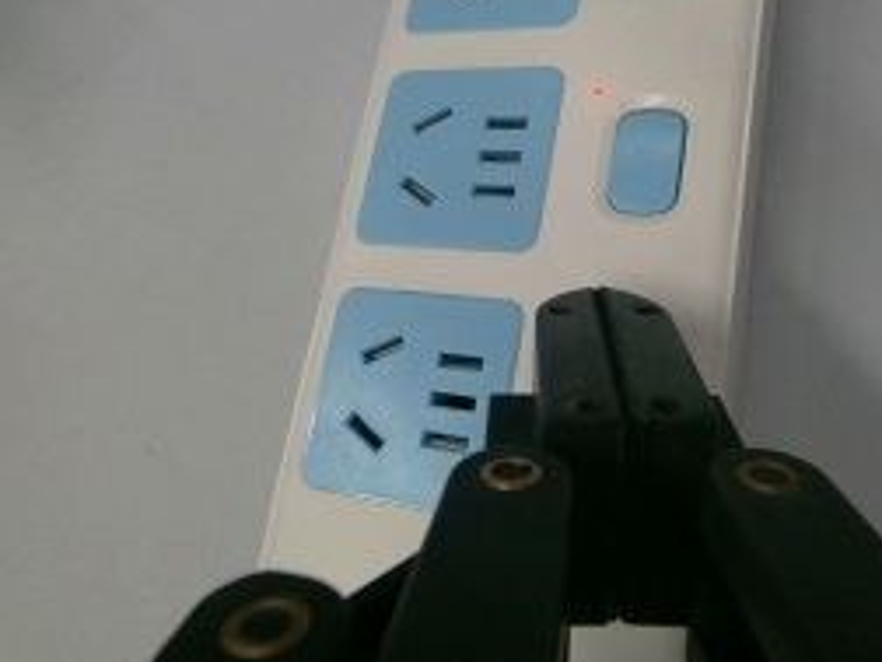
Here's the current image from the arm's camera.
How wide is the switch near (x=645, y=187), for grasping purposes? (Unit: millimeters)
10 mm
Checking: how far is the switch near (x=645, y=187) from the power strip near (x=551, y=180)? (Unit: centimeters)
1.6 cm
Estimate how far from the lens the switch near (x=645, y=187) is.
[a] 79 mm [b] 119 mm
[b] 119 mm
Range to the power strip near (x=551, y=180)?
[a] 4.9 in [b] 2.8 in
[a] 4.9 in
